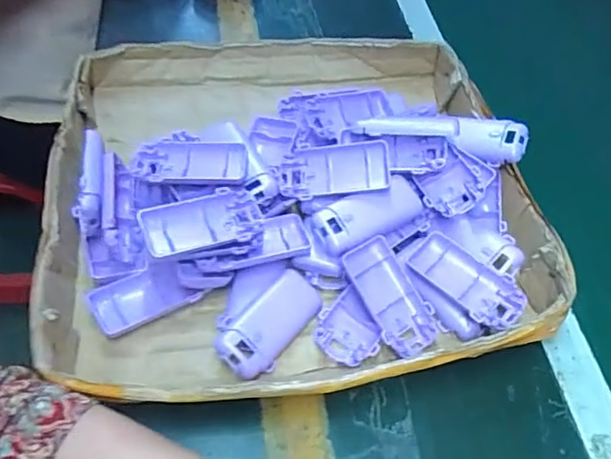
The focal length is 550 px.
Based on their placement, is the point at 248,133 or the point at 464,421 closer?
the point at 464,421

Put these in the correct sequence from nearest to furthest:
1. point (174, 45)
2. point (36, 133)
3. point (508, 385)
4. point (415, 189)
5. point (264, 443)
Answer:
point (264, 443) < point (508, 385) < point (415, 189) < point (174, 45) < point (36, 133)

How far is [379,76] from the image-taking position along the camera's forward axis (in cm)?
64.9

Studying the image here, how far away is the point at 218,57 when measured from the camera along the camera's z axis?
61.1 centimetres

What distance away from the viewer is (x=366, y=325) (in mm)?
450

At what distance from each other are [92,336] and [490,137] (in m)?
0.39

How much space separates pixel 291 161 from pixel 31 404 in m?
0.28

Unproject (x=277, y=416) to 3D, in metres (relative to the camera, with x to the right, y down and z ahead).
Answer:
(-0.020, 0.139, 0.410)

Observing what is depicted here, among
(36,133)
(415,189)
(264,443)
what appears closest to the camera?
(264,443)

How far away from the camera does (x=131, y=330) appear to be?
42.9 centimetres

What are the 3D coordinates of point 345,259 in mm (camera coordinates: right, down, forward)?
(31, 24, 436)

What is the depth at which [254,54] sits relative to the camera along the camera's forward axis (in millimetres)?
615

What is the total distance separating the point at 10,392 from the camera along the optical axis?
1.114ft

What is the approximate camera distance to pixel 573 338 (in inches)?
18.55

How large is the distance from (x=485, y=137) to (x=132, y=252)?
33.8cm

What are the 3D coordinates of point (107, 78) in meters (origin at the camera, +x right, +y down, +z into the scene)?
(-0.210, -0.161, 0.588)

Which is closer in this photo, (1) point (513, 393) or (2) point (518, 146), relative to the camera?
(1) point (513, 393)

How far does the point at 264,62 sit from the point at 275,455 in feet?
1.36

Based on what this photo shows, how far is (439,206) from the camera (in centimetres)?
47.7

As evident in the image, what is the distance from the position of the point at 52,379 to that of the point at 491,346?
303mm

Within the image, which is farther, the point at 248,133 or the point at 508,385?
the point at 248,133

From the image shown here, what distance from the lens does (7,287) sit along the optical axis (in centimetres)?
114.5

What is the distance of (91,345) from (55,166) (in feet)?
0.51
